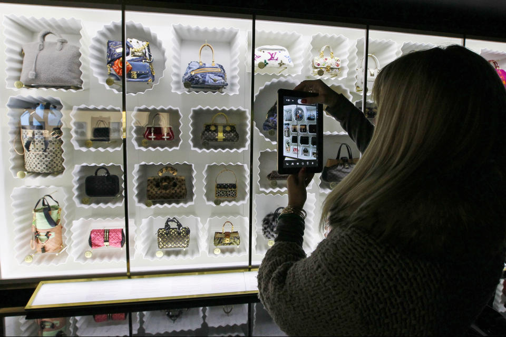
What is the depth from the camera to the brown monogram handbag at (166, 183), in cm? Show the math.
Edges: (146, 183), (186, 183)
Real span parallel to the image plane ≈ 32.9 cm
Apparent span = 186 - 146 = 40 px
Focal length ≈ 300 px
Depth = focal length × real span / apparent span = 300 × 32.9 / 40 = 246.8 cm
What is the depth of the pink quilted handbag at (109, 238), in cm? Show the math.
Edges: (88, 239), (125, 237)
Real span parallel to the image plane ≈ 30.1 cm
Apparent span = √((125 - 88)² + (239 - 237)²) = 37 px
Depth = focal length × real span / apparent span = 300 × 30.1 / 37 = 244.1 cm
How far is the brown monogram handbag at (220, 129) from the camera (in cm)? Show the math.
Edges: (200, 136), (239, 136)
Real span parallel to the image plane ≈ 32.4 cm
Apparent span = 239 - 200 = 39 px
Depth = focal length × real span / apparent span = 300 × 32.4 / 39 = 249.2 cm
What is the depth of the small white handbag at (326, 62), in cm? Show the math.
Edges: (329, 45), (329, 77)
Real span parallel to the image plane ≈ 27.6 cm
Apparent span = 77 - 45 = 32 px
Depth = focal length × real span / apparent span = 300 × 27.6 / 32 = 258.8 cm
